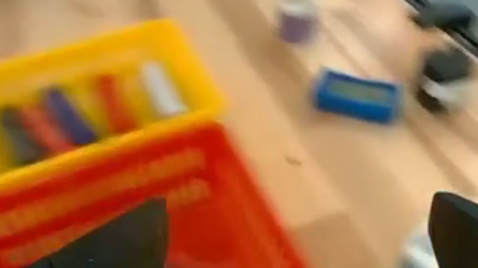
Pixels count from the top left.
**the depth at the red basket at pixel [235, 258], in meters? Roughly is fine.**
0.27 m.

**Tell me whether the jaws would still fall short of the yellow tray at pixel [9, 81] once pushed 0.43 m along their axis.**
Nope.

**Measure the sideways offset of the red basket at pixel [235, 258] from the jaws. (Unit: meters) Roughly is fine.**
0.03 m left.

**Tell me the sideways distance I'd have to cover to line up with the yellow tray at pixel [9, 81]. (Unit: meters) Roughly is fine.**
0.19 m left.

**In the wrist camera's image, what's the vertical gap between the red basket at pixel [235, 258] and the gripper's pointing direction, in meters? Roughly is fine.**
0.11 m down.

